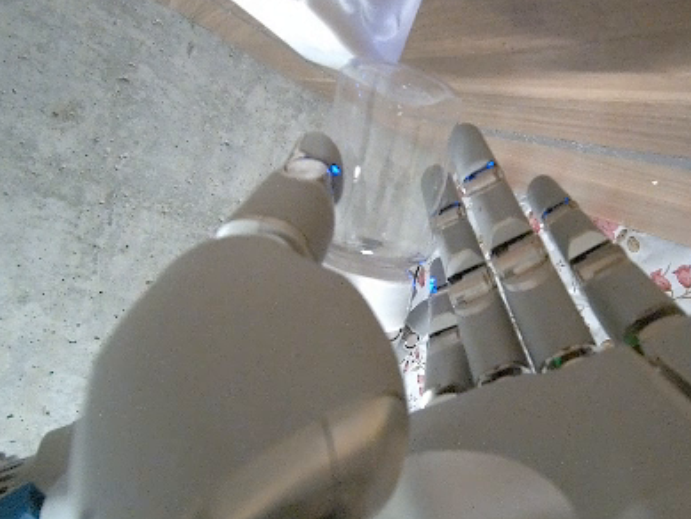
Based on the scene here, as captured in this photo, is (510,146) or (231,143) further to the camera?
(231,143)

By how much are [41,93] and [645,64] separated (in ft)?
2.34

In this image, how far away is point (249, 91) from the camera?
0.71 m

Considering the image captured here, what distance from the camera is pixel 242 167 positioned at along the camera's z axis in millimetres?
741

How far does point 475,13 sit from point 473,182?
114 millimetres

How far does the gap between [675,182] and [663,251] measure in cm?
23.9

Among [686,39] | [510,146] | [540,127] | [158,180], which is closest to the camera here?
[686,39]

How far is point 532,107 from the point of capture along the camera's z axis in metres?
0.26

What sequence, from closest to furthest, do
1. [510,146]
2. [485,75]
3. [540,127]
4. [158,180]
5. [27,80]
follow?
[485,75] < [540,127] < [510,146] < [27,80] < [158,180]

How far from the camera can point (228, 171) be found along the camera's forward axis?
736 mm

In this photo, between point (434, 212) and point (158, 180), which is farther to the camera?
point (158, 180)

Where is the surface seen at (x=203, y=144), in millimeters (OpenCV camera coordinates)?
(-219, -167, 710)

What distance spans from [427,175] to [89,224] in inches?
27.11

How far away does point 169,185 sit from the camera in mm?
712

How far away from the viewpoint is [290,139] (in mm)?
755

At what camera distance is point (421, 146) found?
5.19 inches

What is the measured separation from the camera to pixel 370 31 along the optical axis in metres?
0.16

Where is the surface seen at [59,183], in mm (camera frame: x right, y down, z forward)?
(-394, -95, 665)

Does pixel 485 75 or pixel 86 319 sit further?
pixel 86 319

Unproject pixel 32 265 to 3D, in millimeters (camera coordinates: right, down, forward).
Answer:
(-444, 12, 685)

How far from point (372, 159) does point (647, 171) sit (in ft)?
0.81

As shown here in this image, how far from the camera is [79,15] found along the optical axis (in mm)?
617

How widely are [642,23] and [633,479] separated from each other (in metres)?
0.16
